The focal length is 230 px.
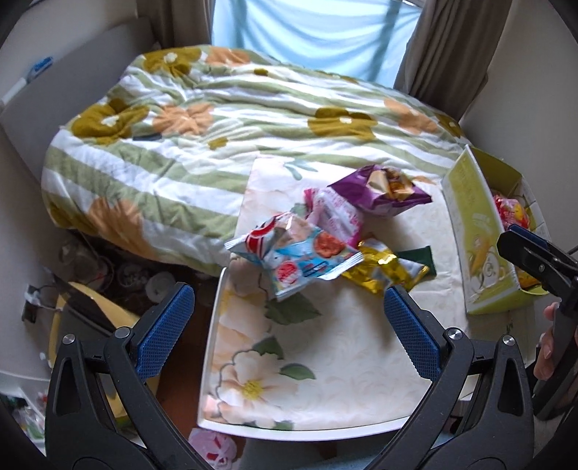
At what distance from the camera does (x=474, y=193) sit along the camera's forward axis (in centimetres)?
32.2

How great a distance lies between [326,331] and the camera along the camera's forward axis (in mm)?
289

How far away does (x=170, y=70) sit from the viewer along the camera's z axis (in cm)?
77.8

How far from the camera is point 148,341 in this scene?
0.065m

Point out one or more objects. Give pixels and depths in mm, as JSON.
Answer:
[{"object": "yellow packet", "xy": [385, 270], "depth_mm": 283}, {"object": "purple bag", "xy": [382, 191], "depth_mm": 311}, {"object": "white table", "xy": [327, 386], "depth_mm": 251}, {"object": "yellow-green cardboard box", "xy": [481, 246], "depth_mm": 297}, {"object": "light-blue packet", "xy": [297, 259], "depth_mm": 247}, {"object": "dark green bar", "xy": [418, 256], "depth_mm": 351}]

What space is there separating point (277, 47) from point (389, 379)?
1658 mm

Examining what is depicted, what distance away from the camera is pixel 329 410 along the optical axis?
0.230 m

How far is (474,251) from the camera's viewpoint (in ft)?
1.038

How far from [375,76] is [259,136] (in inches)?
43.23

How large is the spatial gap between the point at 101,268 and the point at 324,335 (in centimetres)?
112.5

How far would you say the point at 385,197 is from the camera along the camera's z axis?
0.312 meters

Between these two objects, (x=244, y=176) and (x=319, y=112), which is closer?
(x=244, y=176)

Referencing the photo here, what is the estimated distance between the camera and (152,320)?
0.243ft

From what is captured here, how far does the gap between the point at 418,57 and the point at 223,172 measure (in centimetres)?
128.7

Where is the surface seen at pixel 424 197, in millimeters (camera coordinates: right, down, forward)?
(233, -62, 334)

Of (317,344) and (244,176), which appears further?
(244,176)

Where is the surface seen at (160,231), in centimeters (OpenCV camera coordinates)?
(-37.6, -0.7, 58.5)

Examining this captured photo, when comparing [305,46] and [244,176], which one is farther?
[305,46]
